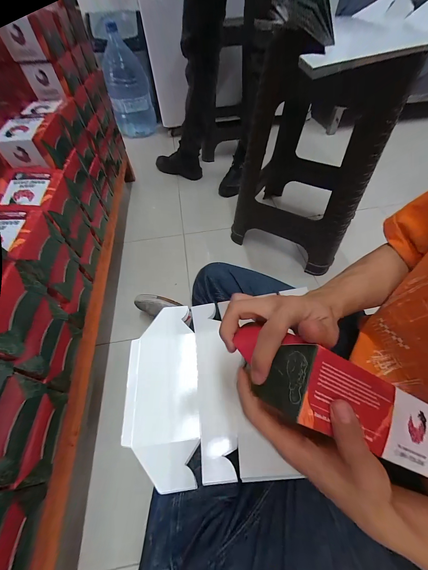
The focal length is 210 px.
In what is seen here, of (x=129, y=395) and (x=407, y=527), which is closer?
(x=407, y=527)

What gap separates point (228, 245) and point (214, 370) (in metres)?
0.49

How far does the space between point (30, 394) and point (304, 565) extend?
0.38 meters

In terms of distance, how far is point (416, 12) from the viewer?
0.35 meters

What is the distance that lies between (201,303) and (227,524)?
12.29 inches

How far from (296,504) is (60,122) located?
2.496 ft

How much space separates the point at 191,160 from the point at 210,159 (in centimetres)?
17.5

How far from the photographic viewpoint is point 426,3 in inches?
13.37

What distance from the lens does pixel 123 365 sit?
56.4 centimetres

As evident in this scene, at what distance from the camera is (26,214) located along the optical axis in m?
0.34

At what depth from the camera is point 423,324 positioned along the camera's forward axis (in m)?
0.26

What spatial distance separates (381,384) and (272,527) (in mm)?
230

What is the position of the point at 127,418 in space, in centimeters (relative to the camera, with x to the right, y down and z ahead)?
(-14.0, 21.5, 33.8)

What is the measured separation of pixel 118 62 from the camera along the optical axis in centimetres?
109.6

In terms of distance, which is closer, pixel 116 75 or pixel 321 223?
pixel 321 223

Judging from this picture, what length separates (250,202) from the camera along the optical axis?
2.076ft

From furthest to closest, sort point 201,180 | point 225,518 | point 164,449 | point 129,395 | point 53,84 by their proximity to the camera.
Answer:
point 201,180 > point 53,84 > point 129,395 > point 164,449 > point 225,518

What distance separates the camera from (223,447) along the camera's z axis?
12.83 inches

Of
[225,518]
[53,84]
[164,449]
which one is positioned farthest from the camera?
[53,84]

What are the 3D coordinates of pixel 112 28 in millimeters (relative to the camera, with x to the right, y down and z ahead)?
(-516, -1298, 1063)

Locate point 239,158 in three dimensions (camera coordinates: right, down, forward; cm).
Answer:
(10.7, -53.8, 89.5)

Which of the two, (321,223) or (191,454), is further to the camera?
(321,223)

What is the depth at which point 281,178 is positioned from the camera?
0.82 metres
